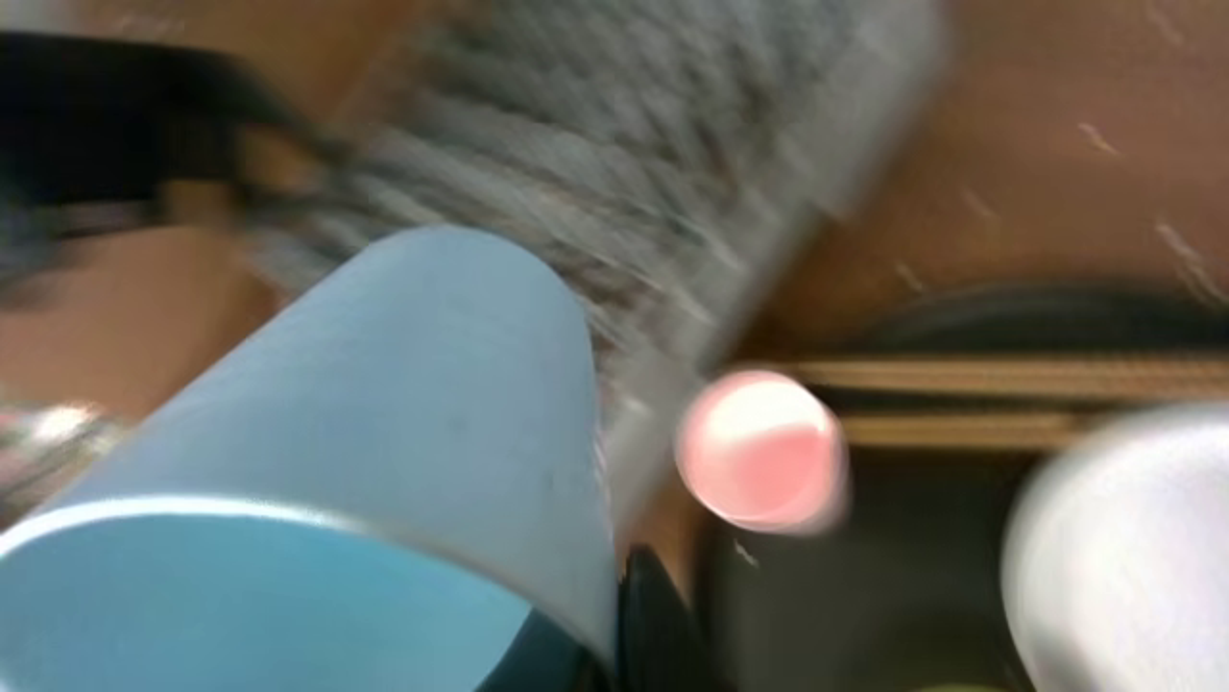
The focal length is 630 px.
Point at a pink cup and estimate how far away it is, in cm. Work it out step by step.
Location: (761, 443)
Opposite edges: (761, 371), (761, 531)
Apparent size = 531 - 371 = 160 px
Actual size ~ 8.2 cm
Distance = focal length * actual size / apparent size = 630 * 8.2 / 160 = 32.3 cm
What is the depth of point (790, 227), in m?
0.42
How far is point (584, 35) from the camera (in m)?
0.58
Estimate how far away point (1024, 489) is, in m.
0.32
